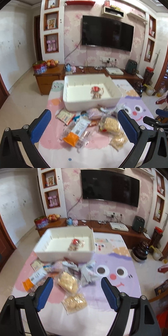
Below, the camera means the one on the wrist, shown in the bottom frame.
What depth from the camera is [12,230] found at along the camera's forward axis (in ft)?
4.560

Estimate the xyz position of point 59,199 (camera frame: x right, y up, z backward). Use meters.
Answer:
(-0.415, 0.976, -1.175)

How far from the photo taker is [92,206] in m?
1.322

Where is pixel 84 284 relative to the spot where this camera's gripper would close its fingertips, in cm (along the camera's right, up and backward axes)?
(1.5, -8.3, -17.0)

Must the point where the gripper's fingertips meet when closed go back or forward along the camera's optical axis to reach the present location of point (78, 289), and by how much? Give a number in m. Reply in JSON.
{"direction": "forward", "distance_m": 0.142}

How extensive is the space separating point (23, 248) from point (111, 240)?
1.943 metres

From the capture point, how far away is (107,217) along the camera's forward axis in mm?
1441

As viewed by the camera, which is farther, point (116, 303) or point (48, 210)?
point (48, 210)

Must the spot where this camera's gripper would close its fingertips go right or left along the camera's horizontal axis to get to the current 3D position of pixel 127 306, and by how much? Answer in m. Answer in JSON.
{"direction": "right", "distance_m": 0.052}

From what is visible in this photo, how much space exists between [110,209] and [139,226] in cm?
62.5

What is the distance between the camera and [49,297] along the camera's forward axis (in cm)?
26.6

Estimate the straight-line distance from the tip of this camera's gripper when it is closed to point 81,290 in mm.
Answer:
203

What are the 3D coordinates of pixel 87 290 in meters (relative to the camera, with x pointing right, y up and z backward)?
(0.015, -0.155, -0.296)

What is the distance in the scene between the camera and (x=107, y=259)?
0.416 meters

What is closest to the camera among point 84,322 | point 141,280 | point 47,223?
point 84,322

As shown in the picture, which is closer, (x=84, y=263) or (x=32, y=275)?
(x=32, y=275)

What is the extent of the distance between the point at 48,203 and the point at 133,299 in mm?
1723

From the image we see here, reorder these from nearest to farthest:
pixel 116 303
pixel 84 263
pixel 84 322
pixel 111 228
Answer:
pixel 116 303, pixel 84 322, pixel 84 263, pixel 111 228

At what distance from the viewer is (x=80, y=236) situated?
21.77 inches

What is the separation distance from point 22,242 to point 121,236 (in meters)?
2.425

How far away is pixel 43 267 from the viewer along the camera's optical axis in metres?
0.357

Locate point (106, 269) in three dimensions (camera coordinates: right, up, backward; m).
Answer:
(0.111, -0.083, -0.368)

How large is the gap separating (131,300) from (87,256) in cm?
30.0

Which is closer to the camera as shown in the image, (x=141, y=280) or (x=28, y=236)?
(x=141, y=280)

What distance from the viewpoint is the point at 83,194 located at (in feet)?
3.726

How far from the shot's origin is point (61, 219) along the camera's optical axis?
4.425ft

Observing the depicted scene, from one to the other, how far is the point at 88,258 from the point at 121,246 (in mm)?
272
